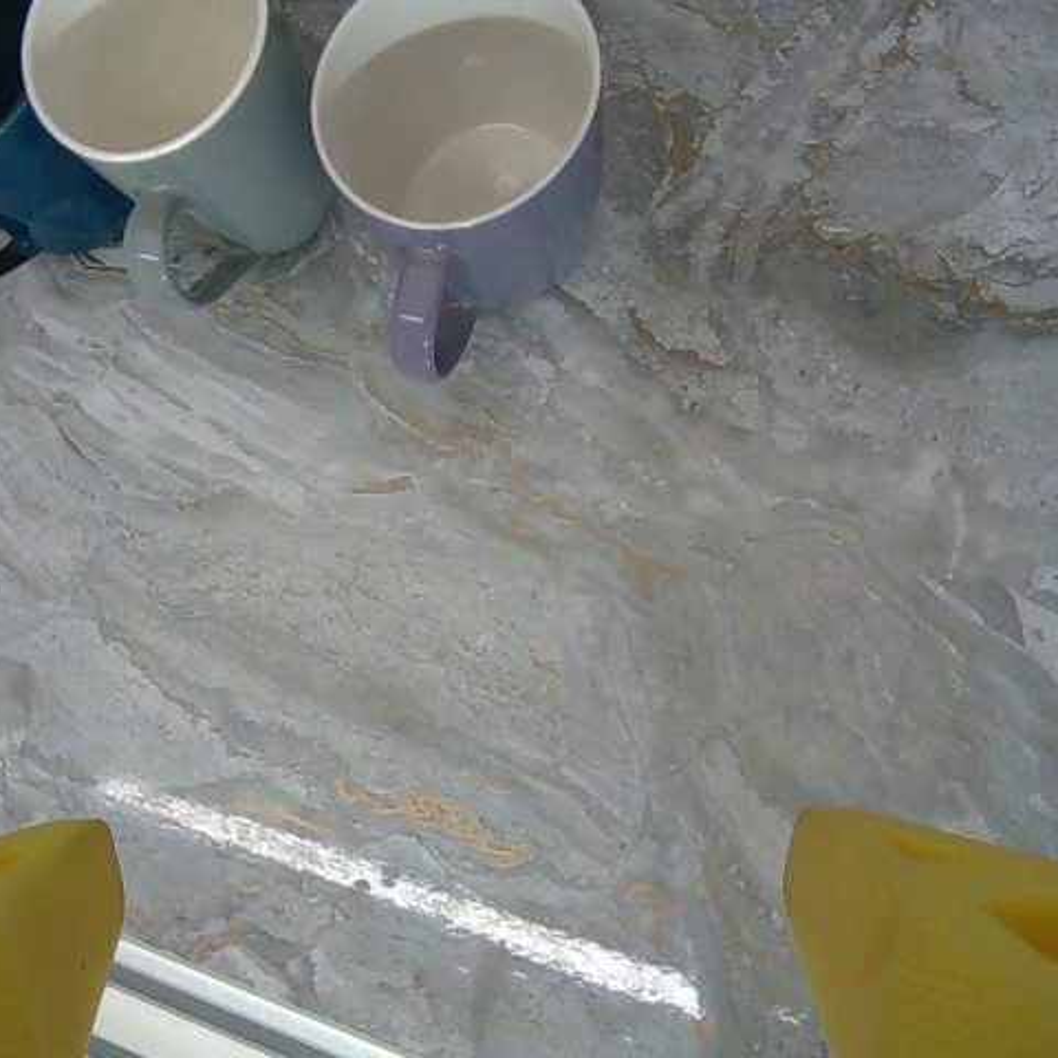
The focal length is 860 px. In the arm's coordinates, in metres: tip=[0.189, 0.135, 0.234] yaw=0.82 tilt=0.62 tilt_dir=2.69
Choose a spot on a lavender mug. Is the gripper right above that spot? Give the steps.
Lavender mug: at (474, 131)
Where the gripper would land: (582, 717)
Error right in the picture ≈ -0.031 m
Error up in the picture ≈ 0.227 m
Picture right, in the arm's axes = (cos(yaw), sin(yaw)) = (cos(0.82), sin(0.82)) = (0.682, 0.731)
Picture up, in the arm's axes = (-sin(yaw), cos(yaw)) = (-0.731, 0.682)
Move = error right × picture right + error up × picture up = -0.031 × (0.682, 0.731) + 0.227 × (-0.731, 0.682) = (-0.187, 0.132) m
Goal = tip + move = (0.189, 0.135) + (-0.187, 0.132) = (0.002, 0.267) m
Length of the move = √((-0.187)² + 0.132²) = 0.229 m
Lined up (within 0.02 m)? 0.229 ≥ 0.02, so no
